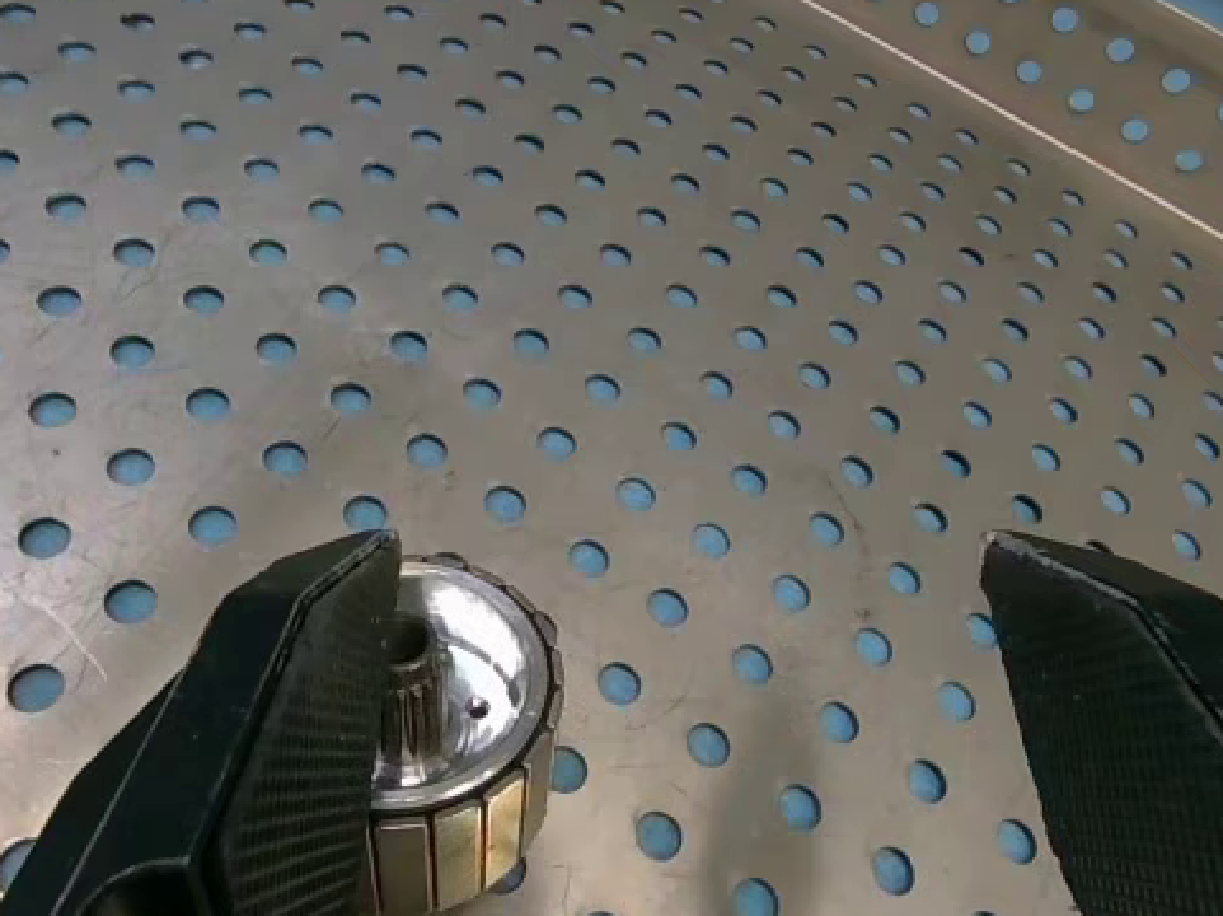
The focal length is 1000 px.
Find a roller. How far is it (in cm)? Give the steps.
Location: (453, 736)
Opposite edges: (443, 913), (488, 575)
Span in the image = √((488 - 443)² + (913 - 575)²) = 341 px
Real span ≈ 4.0 cm
Distance from the camera = focal length × real span / span in the image = 1000 × 4.0 / 341 = 11.7 cm
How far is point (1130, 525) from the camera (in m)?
0.190
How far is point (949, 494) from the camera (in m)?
0.182
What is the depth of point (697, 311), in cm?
19.2
